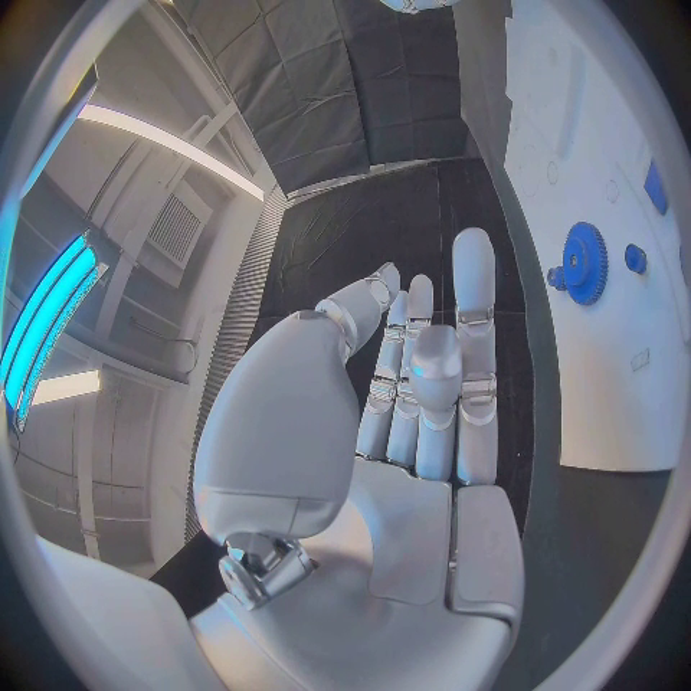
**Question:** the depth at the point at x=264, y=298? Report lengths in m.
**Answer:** 1.082

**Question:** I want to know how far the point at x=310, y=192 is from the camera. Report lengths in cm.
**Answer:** 117.4

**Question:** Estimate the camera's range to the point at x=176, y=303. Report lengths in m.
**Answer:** 1.455

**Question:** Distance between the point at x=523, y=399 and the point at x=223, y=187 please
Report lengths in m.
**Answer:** 2.909

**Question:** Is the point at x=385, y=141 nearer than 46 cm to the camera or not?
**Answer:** no

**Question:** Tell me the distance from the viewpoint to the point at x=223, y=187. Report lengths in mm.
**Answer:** 1699

